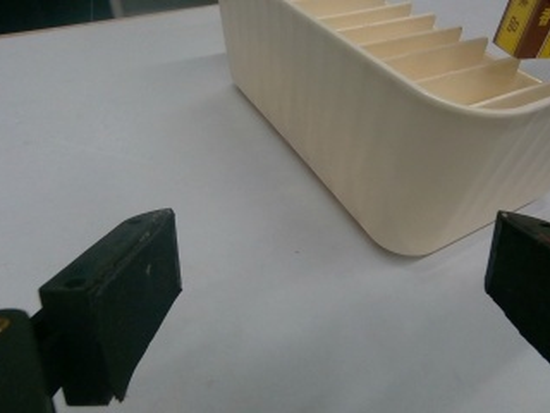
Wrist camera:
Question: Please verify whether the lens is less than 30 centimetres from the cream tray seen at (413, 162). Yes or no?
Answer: Yes.

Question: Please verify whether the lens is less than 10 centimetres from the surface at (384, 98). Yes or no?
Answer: No.

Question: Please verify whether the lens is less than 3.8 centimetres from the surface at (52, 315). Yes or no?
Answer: No.

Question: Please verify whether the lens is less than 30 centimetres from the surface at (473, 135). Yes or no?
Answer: Yes.

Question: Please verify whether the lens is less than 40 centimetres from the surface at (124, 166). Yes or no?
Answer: Yes.

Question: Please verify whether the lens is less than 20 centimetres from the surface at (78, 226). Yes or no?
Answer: No.

